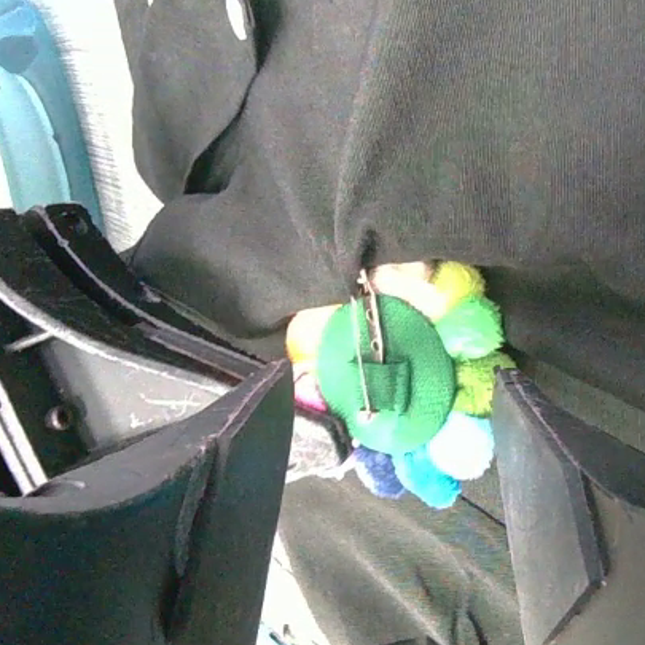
What's the left-right separation from the fingertips to the black garment at 644,120?
=> right by 50 mm
Compute the distance along the gripper's forward axis from the finger tips to the black garment at 644,120.
=> approximately 23 mm
